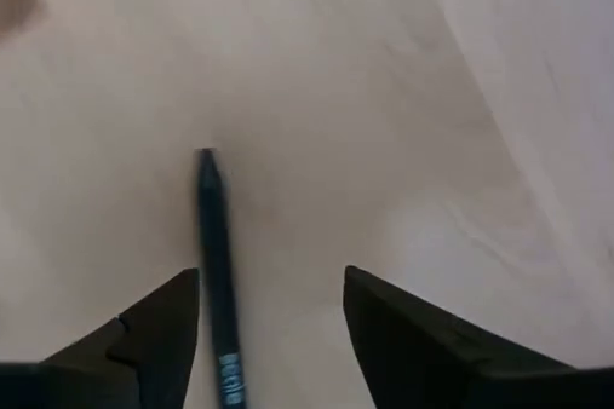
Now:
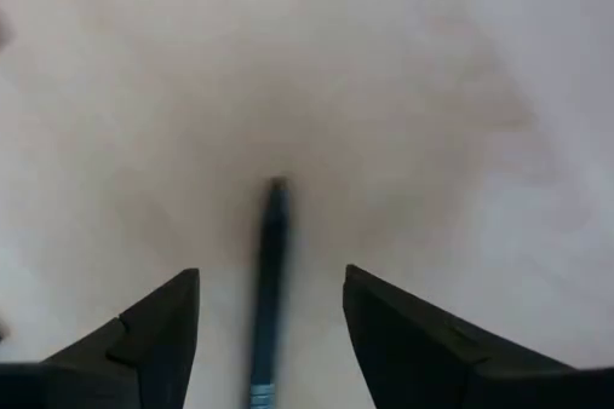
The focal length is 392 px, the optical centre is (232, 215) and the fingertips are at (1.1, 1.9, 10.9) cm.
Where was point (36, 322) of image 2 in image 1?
[18, 300]
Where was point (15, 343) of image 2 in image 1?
out of view
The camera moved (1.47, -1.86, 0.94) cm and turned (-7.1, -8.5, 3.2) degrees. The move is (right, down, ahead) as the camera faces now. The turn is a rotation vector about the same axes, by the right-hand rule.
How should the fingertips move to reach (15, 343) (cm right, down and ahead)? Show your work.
Same point in image 1: out of view, so can't triangulate
Depth by eye ≈ 12.9 cm
Right of the camera = (x - centre x) · depth / focal length = (15 - 232) · 12.9 / 392 = -7.1 cm
Down from the camera = (y - centre y) · depth / focal length = (343 - 215) · 12.9 / 392 = 4.2 cm
From the fingertips = (right, down, depth) - fingertips = (-7.1, 4.2, 12.9) - (1.1, 1.9, 10.9) = (-8.2, 2.3, 2.0) cm
Would the fingertips close on that exact spot? no
